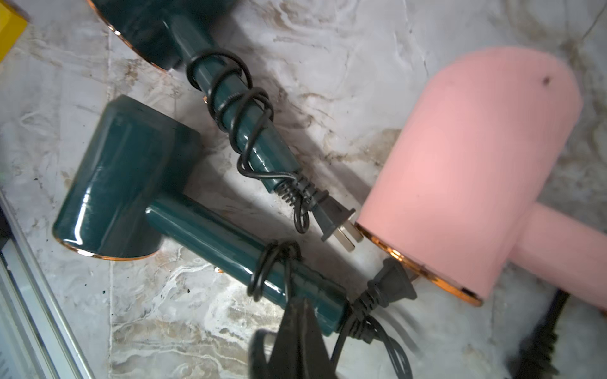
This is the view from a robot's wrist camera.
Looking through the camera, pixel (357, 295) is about seven inches away.
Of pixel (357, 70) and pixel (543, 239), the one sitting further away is pixel (357, 70).
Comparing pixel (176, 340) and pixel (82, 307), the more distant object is pixel (82, 307).
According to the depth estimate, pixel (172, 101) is nine inches from the camera.
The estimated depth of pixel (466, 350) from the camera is six inches.
